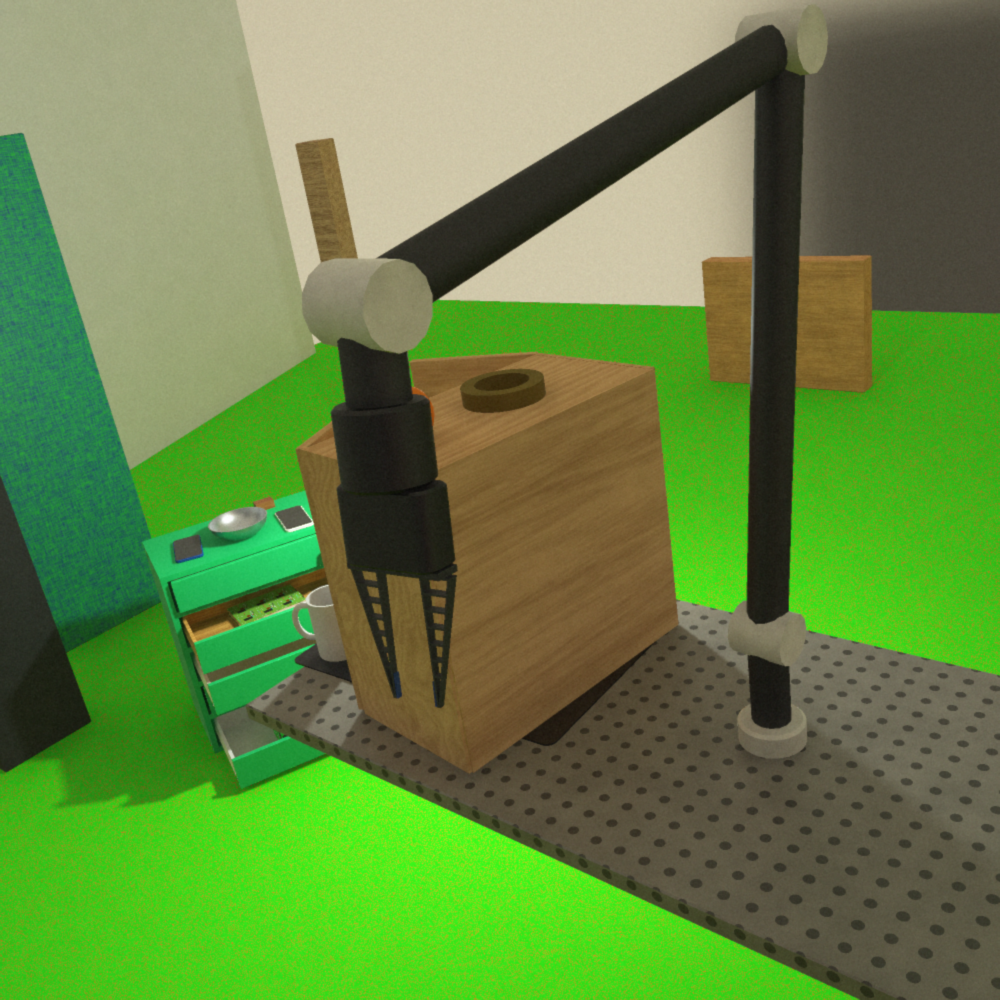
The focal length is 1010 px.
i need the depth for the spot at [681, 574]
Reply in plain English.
By my estimate, the spot at [681, 574] is 3.18m from the camera.

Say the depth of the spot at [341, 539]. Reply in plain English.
By my estimate, the spot at [341, 539] is 1.31m from the camera.

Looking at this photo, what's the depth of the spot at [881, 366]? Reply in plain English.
The z-distance from the camera to the spot at [881, 366] is 4.73m.

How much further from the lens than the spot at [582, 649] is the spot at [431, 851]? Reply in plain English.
Seen from the camera, the spot at [431, 851] lies further off than the spot at [582, 649] by about 0.80m.

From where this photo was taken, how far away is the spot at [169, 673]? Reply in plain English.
The camera is separated from the spot at [169, 673] by 3.09m.

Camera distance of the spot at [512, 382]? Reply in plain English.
The depth at the spot at [512, 382] is 1.40m.

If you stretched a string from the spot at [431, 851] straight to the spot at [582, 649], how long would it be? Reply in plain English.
Measured in 3D, the distance from the spot at [431, 851] to the spot at [582, 649] is 1.01m.

